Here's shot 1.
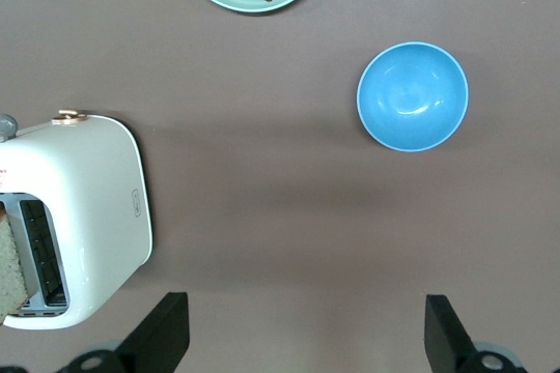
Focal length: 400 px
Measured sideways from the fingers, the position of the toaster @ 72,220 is 26.5 cm to the left.
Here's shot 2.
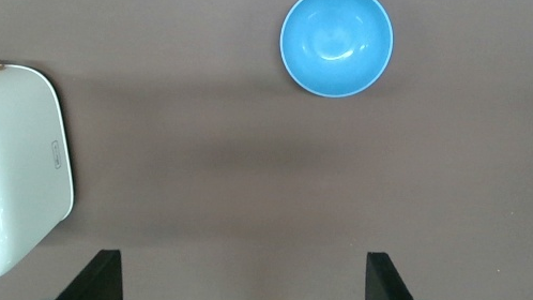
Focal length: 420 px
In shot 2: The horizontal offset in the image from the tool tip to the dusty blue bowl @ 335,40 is 9.1 cm to the right.
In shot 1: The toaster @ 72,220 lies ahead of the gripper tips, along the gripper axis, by 25.2 cm.
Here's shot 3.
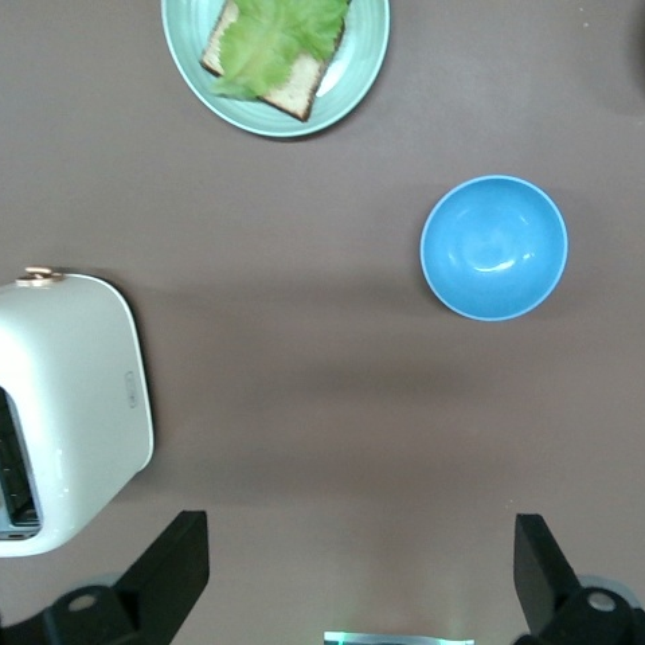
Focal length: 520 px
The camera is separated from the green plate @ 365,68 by 47.3 cm.
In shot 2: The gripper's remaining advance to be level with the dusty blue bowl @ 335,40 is 38.0 cm.
